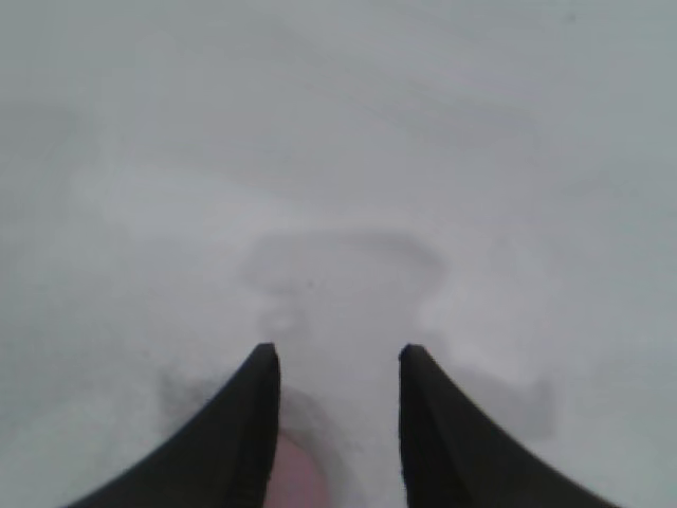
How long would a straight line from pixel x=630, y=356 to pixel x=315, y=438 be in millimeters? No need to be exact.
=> 138 mm
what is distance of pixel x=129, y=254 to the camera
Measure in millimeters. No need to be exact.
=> 246 mm
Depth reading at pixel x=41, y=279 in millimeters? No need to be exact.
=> 244 mm
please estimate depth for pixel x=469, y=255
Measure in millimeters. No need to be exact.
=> 242 mm
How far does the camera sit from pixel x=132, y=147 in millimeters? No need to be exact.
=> 256 mm
